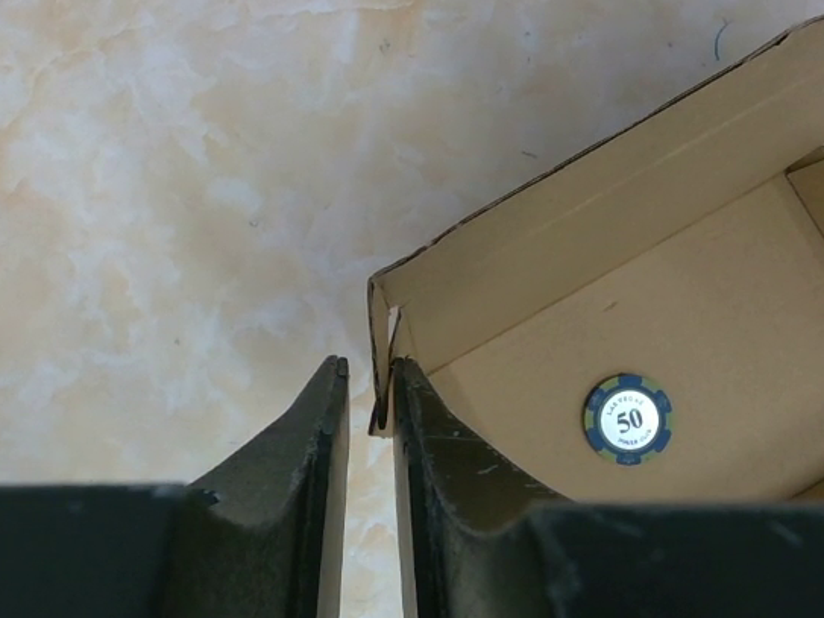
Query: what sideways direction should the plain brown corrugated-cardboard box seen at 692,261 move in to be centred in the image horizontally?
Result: Left.
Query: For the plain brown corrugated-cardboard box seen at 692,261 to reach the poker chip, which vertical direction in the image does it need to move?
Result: Down.
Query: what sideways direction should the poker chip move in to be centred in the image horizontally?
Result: Left.
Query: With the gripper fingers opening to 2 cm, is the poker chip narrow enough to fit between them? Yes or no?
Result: No.
